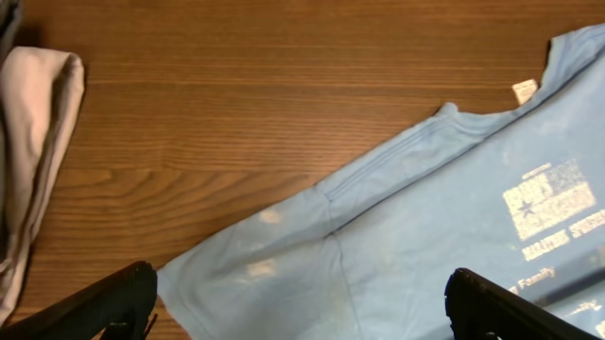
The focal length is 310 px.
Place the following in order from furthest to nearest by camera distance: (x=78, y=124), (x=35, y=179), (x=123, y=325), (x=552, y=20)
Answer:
(x=552, y=20)
(x=78, y=124)
(x=35, y=179)
(x=123, y=325)

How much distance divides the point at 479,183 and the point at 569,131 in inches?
4.58

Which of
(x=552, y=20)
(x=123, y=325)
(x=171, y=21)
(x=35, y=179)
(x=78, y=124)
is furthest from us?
(x=552, y=20)

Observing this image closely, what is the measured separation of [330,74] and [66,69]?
0.250m

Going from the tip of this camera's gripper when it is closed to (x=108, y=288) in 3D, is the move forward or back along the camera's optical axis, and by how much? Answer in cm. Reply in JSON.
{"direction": "back", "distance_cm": 2.2}

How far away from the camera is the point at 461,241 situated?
0.965 feet

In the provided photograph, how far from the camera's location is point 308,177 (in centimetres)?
29.7

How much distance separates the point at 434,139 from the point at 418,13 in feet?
0.470

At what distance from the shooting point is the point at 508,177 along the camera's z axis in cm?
30.6

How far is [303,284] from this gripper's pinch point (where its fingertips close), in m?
0.195

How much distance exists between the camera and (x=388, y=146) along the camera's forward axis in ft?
1.001

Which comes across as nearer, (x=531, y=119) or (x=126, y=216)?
(x=126, y=216)

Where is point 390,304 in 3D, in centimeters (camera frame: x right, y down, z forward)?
(7.9, 12.2, 27.9)

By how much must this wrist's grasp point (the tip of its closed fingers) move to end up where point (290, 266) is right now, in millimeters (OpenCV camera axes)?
(-11, 53, 184)

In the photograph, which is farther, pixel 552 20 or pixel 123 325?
pixel 552 20

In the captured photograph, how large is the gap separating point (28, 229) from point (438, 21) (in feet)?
1.470

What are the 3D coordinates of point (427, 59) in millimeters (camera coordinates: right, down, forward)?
(132, -120, 326)

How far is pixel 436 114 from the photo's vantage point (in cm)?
31.0

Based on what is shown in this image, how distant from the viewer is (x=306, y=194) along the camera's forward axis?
0.293m

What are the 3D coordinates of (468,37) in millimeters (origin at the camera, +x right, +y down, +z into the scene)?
(180, -146, 333)

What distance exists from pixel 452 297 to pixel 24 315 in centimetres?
34.4

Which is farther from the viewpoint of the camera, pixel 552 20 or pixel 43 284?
pixel 552 20

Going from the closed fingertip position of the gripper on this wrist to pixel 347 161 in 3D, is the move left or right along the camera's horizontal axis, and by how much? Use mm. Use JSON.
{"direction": "right", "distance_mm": 43}

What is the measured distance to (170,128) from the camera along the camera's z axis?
0.976 ft

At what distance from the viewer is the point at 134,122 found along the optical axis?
0.296 metres

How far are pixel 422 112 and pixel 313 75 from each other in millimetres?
118

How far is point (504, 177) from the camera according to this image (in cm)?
30.6
